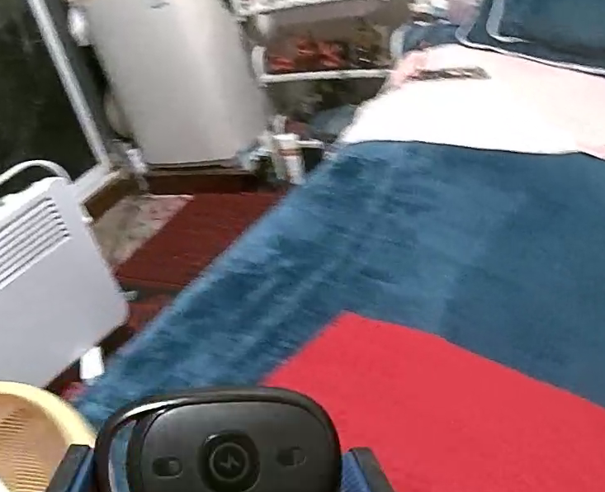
depth to the blue blanket at (510, 243): 54.9 centimeters
less depth (the black key fob at (229, 465) vs the spot at (45, 64)): the black key fob at (229, 465)
the red cloth at (510, 474) depth from viewpoint: 31.6 centimeters
the spot at (389, 390) vs the spot at (423, 195) closest: the spot at (389, 390)
camera range to the spot at (323, 11): 150.7 centimeters
the spot at (99, 203) or the spot at (51, 328) farther away: the spot at (99, 203)
the spot at (67, 229) observed depth: 104.5 centimeters
